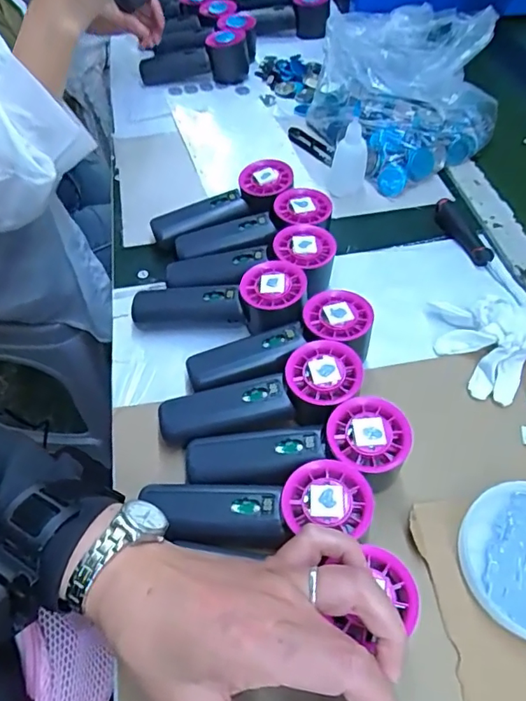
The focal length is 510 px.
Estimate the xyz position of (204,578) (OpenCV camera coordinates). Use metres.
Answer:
(-0.030, 0.116, 0.258)

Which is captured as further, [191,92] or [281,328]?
[191,92]

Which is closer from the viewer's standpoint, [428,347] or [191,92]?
[428,347]

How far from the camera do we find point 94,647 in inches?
13.78

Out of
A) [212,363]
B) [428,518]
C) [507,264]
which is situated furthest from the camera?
[507,264]

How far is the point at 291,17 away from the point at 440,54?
0.339 metres

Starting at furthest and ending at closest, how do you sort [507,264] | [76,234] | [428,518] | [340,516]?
[76,234]
[507,264]
[428,518]
[340,516]

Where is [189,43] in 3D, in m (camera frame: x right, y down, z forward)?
(-0.111, -0.464, 0.773)

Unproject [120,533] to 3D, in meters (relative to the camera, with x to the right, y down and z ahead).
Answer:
(-0.077, 0.099, 0.274)

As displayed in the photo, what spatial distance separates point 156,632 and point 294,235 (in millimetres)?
357

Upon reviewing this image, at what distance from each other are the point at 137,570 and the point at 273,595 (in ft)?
0.235

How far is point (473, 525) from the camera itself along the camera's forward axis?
359mm

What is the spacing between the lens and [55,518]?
0.275 metres

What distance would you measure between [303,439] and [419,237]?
299 millimetres

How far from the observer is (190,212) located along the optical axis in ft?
1.755

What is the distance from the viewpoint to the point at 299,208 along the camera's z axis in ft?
1.654

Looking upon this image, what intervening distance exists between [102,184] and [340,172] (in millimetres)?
397

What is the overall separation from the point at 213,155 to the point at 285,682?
68.7 cm

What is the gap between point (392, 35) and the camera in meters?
0.683

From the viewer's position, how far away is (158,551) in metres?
0.275

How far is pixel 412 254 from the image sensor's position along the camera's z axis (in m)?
0.547

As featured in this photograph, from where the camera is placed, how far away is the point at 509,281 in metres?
0.510

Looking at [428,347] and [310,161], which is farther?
[310,161]
